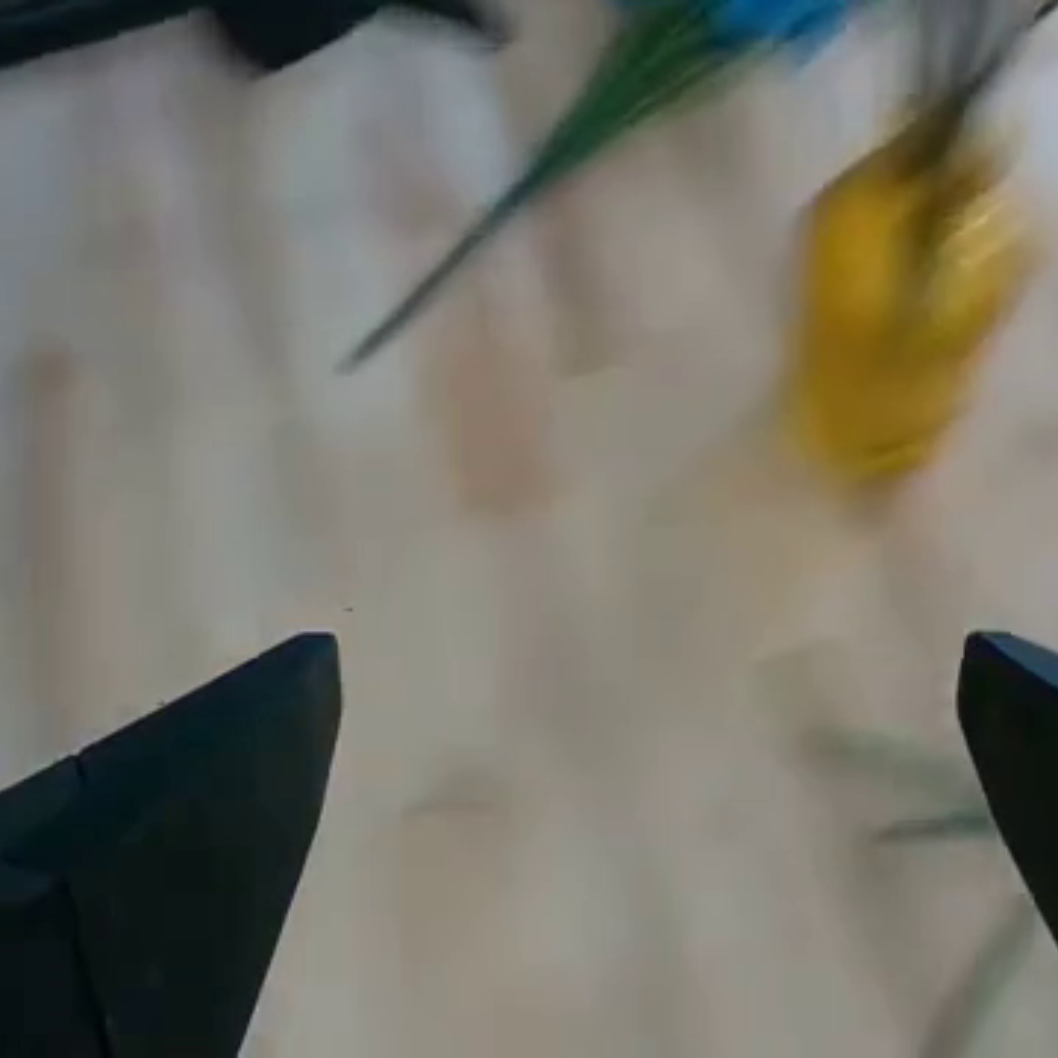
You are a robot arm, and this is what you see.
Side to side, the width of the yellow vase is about 56 millimetres.
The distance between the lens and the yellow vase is 256 millimetres.
